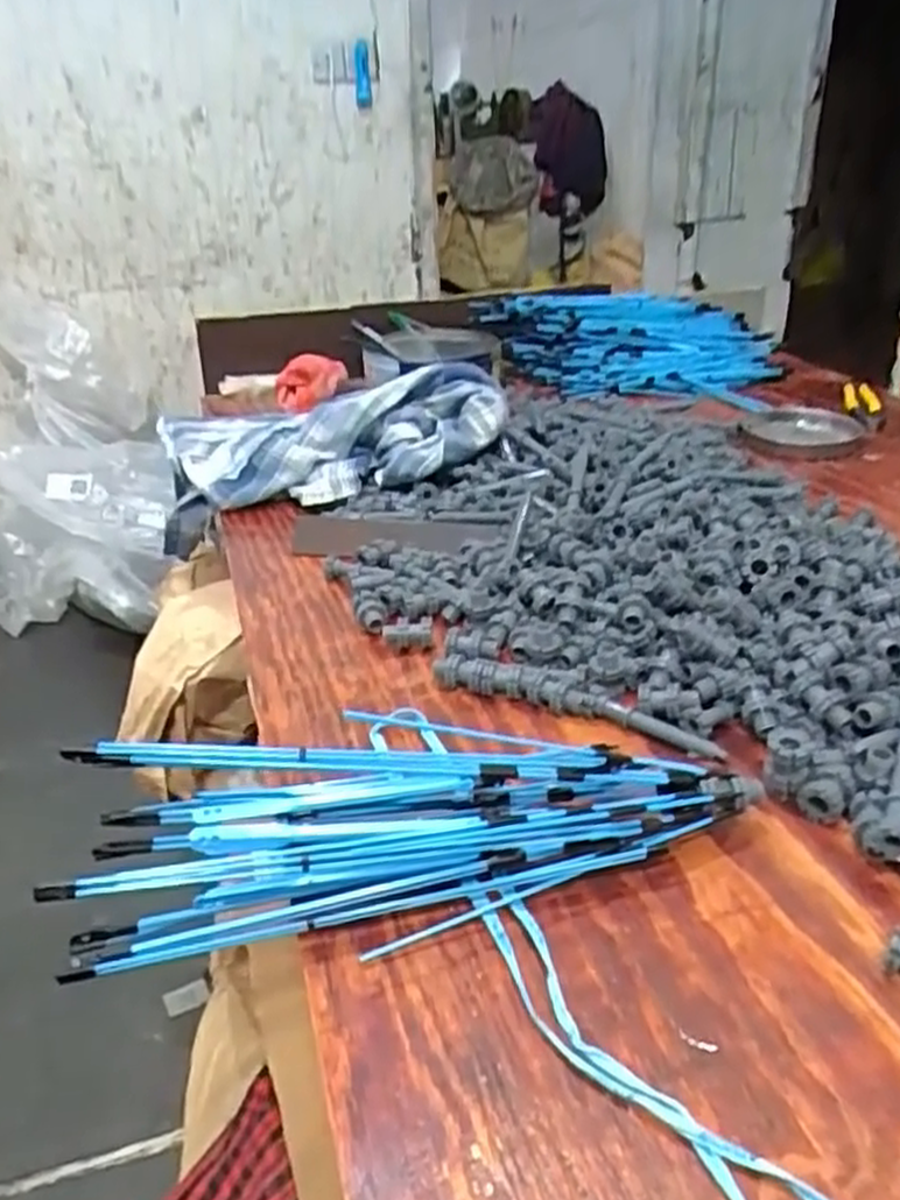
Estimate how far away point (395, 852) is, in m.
0.420
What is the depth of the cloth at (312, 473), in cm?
96.0
